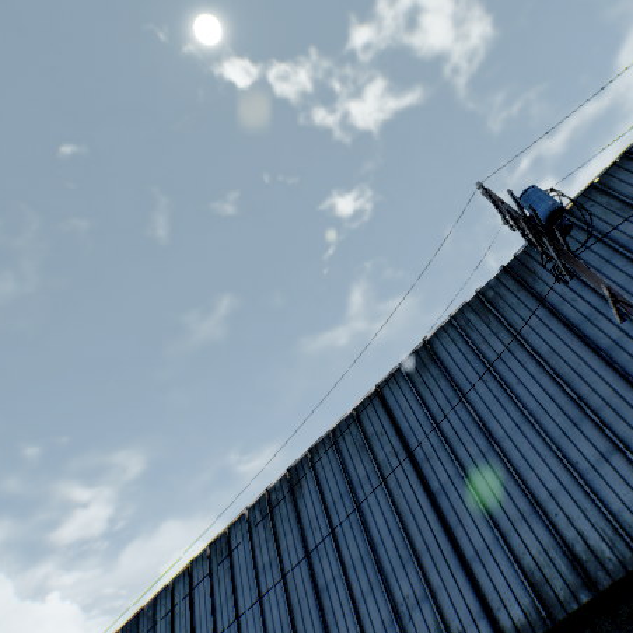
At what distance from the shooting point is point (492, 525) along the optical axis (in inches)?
520

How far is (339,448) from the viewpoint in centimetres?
1912

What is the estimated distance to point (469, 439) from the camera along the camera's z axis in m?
15.0

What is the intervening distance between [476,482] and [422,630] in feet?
14.9

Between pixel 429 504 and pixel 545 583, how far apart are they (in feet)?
13.6

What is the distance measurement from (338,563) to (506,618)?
6.44 metres

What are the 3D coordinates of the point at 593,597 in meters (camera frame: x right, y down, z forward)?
(6.77, 6.84, 10.69)

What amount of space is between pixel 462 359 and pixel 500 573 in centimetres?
680

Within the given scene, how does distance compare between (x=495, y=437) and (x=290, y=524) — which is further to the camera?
(x=290, y=524)

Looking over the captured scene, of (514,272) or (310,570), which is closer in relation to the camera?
(514,272)

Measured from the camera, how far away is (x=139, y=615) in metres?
24.4

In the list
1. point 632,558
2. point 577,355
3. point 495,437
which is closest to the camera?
point 632,558

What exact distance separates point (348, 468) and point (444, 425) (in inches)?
184

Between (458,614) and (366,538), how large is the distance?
158 inches

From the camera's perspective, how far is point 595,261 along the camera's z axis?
1407cm

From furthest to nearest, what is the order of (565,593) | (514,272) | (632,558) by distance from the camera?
(514,272) > (565,593) > (632,558)

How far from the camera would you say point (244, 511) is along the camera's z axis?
75.3 feet

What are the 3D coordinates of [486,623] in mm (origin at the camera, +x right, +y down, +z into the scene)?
(4747, 8459, 12460)

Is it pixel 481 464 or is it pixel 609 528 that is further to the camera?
pixel 481 464

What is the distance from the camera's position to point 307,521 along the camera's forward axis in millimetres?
18788

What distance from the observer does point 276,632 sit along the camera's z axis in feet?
58.0

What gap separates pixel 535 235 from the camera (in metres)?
8.82

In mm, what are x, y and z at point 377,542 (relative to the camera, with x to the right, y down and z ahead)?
(2207, 7863, 16019)
